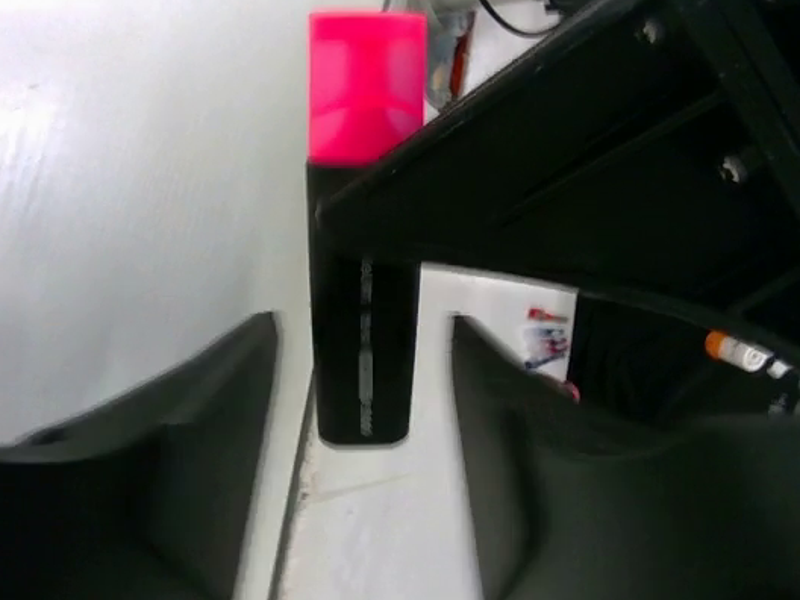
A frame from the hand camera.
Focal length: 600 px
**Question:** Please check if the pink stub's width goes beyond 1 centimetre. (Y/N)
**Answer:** Y

